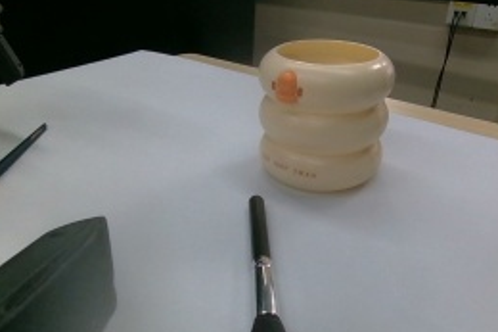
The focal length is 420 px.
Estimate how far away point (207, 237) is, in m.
0.281
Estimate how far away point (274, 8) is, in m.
1.693
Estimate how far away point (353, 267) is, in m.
0.257
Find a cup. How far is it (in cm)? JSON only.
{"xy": [328, 112], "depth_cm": 28.9}
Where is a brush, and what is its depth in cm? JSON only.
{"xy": [259, 261], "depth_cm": 24.7}
